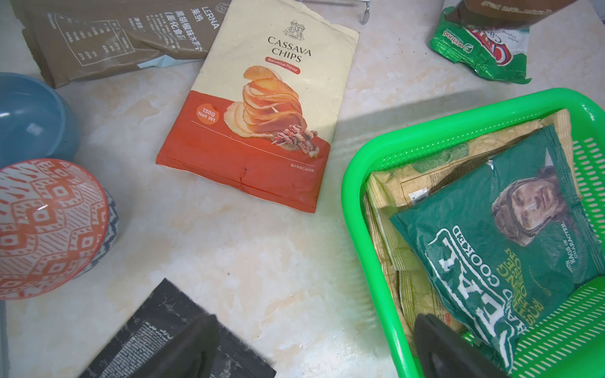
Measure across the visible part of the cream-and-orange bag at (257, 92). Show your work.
Actual size ≈ 18.7 cm
Edge pixels: (199, 73), (336, 118)
Apparent size = sqrt((336 - 199)^2 + (118 - 73)^2) = 144 px
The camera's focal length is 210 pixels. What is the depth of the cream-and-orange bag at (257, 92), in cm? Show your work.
Depth = focal length * actual size / apparent size = 210 * 18.7 / 144 = 27.3 cm
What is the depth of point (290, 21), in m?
0.31
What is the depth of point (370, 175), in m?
0.23
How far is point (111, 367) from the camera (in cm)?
21.0
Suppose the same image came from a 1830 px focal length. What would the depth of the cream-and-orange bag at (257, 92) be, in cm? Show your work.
Depth = focal length * actual size / apparent size = 1830 * 18.7 / 144 = 237.6 cm
